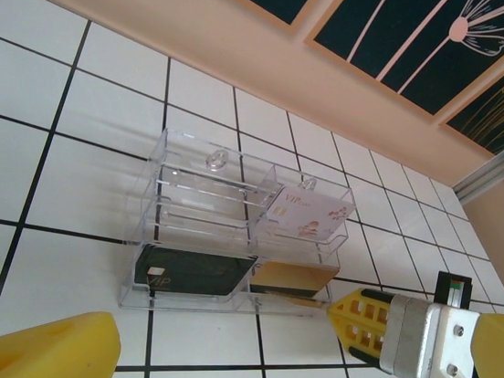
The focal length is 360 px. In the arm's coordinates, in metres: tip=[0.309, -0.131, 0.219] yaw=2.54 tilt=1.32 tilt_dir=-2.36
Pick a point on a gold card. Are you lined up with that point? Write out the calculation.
Gold card: pixel (292, 277)
Where the gripper would land if lowered straight down: below the picture
Gap right in the picture ≈ 0.118 m
Gap up in the picture ≈ 0.149 m
Picture right, in the arm's axes = (cos(yaw), sin(yaw)) = (cos(2.54), sin(2.54)) = (-0.824, 0.566)
Picture up, in the arm's axes = (-sin(yaw), cos(yaw)) = (-0.566, -0.824)
Move = gap right × picture right + gap up × picture up = 0.118 × (-0.824, 0.566) + 0.149 × (-0.566, -0.824) = (-0.182, -0.056) m
New position = tip + move = (0.309, -0.131) + (-0.182, -0.056) = (0.127, -0.187) m
Length of the move = √((-0.182)² + (-0.056)²) = 0.190 m
Lined up (within 0.02 m)? 0.190 ≥ 0.02, so no
